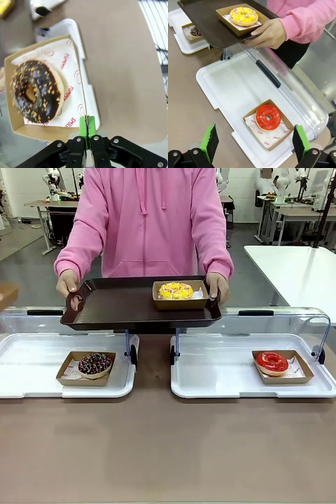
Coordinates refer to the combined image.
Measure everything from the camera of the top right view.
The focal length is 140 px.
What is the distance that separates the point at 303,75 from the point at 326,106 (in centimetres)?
53.8

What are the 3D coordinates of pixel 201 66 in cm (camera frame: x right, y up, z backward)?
(-21.5, 7.7, -57.0)

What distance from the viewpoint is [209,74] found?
543mm

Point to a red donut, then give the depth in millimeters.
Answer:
(268, 117), 476 millimeters

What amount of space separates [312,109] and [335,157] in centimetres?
29.6

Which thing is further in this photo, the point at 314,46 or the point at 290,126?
the point at 314,46

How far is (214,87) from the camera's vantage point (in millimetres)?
523

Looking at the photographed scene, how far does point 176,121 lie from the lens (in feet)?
1.41

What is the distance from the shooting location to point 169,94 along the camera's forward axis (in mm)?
478

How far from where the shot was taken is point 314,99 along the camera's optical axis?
14.69 inches

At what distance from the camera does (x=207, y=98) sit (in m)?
0.50

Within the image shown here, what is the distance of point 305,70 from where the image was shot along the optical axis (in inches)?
79.15

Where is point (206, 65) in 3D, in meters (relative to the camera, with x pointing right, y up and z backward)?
(-0.197, 0.079, -0.576)

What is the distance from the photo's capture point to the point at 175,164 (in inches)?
2.87

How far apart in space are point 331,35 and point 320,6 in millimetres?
2939

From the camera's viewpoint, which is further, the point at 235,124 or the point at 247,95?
the point at 247,95

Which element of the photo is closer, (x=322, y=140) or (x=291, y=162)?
(x=291, y=162)

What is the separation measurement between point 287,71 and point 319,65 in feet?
6.69
